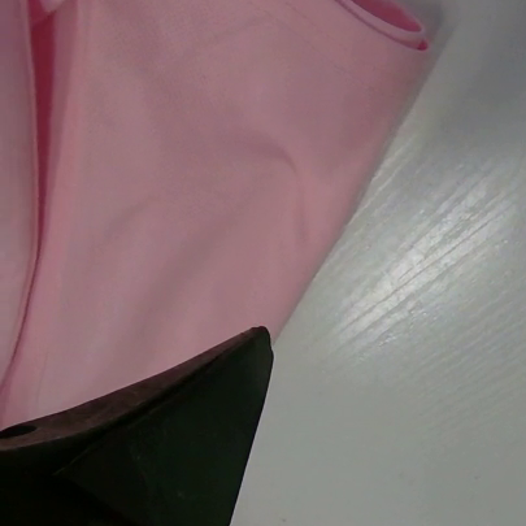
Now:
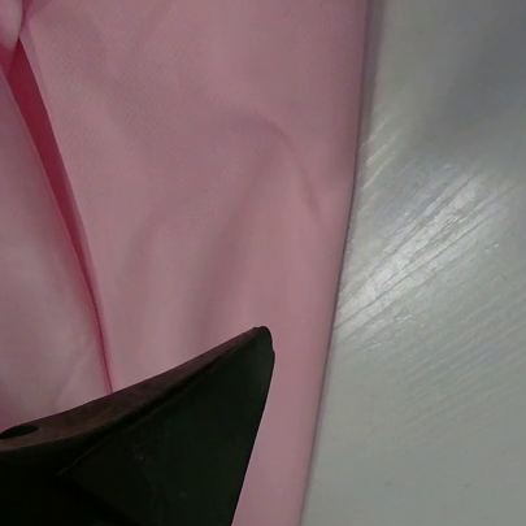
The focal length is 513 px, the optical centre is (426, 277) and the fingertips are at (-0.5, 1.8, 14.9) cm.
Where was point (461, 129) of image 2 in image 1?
[474, 131]
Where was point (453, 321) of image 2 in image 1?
[465, 314]
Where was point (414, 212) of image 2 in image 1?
[429, 210]
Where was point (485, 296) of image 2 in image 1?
[495, 290]
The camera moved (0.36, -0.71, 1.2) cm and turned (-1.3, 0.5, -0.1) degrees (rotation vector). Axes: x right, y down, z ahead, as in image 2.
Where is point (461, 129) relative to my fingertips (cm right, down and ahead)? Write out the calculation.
Same point in image 1: (474, 131)
Lens distortion: small
Corrected for the turn = (474, 131) rotated by (1.3, -0.5, 0.1) degrees = (470, 119)
Parallax in y = 119 - 129 = -10 px
Pixels from centre = 119 - 277 = -158 px
Depth = (focal length * move down - pixels from centre * move ahead) / parallax = (513 * (-0.71) - (-158) * 1.2) / (-10) = (-364.23 - (-189.6)) / (-10) = -174.63 / (-10) = 17.5 cm
Right of the camera = (x - centre x) * depth / focal length = (461 - 426) * 17.5 / 513 = 1.2 cm
Down from the camera = (y - centre y) * depth / focal length = (129 - 277) * 17.5 / 513 = -5.0 cm
Offset = (right, down, depth) - fingertips = (1.2, -5.0, 17.5) - (-0.5, 1.8, 14.9) = (1.7, -6.8, 2.6) cm
Is that point where the fingertips would close? no
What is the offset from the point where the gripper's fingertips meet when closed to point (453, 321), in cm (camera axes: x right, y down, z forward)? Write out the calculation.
Same point in image 1: (465, 314)
Lens distortion: small
Corrected for the turn = (465, 314) rotated by (1.3, -0.5, 0.1) degrees = (460, 302)
Parallax in y = 302 - 321 = -19 px
Pixels from centre = 302 - 277 = 25 px
Depth = (focal length * move down - pixels from centre * move ahead) / parallax = (513 * (-0.71) - 25 * 1.2) / (-19) = (-364.23 - 30) / (-19) = -394.23 / (-19) = 20.7 cm
Right of the camera = (x - centre x) * depth / focal length = (453 - 426) * 20.7 / 513 = 1.1 cm
Down from the camera = (y - centre y) * depth / focal length = (321 - 277) * 20.7 / 513 = 1.8 cm
Offset = (right, down, depth) - fingertips = (1.1, 1.8, 20.7) - (-0.5, 1.8, 14.9) = (1.6, 0.0, 5.8) cm
Is that point where the fingertips would close? no
